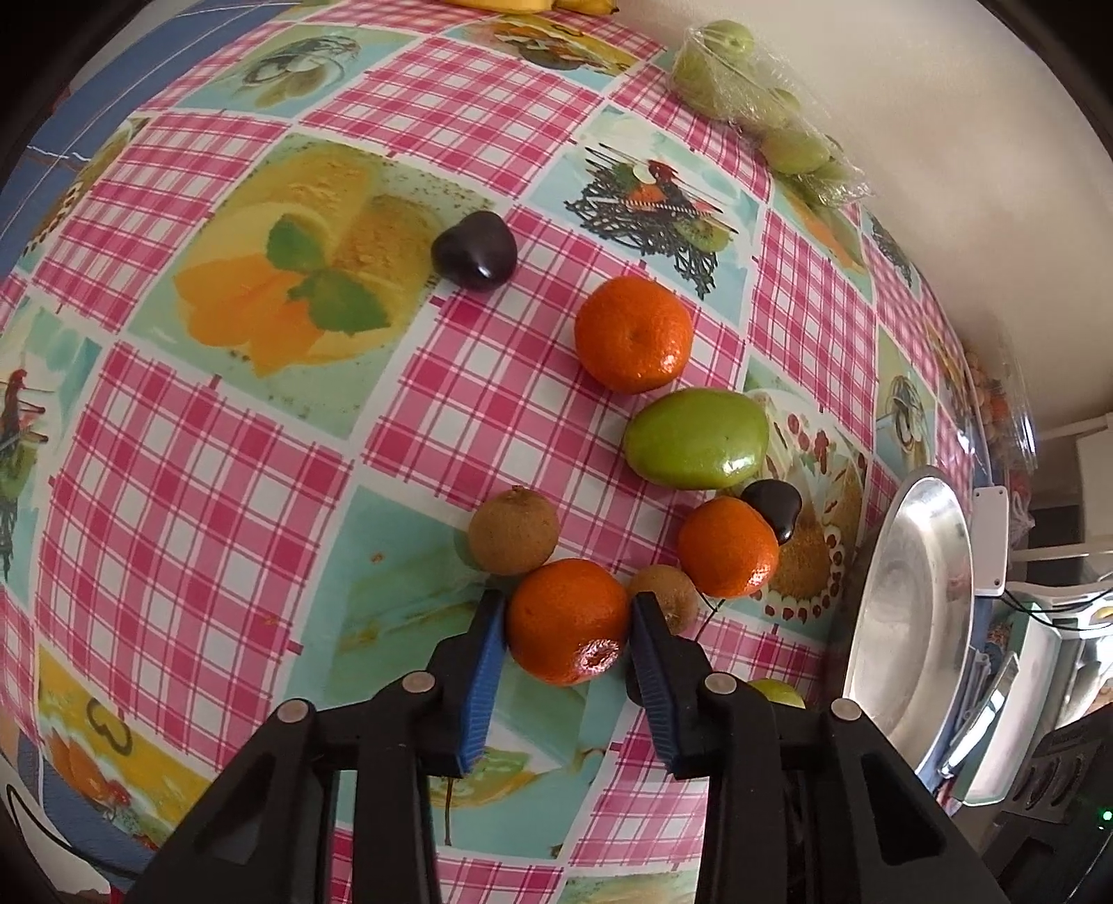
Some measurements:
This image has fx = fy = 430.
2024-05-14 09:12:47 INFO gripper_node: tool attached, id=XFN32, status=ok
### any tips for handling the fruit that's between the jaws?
Grip it just firmly enough to stop it slipping, since squeezing too hard could split the peel.

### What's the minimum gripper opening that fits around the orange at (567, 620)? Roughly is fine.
approx. 3 centimeters

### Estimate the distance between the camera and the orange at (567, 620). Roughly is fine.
approx. 11 centimeters

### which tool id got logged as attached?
XFN32

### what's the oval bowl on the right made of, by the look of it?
Shiny metal, probably stainless steel

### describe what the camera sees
A black gripper with blue pads holds an orange fruit above a table with a pink checked, food-print cover, with more fruit scattered around and a metal bowl at the right.

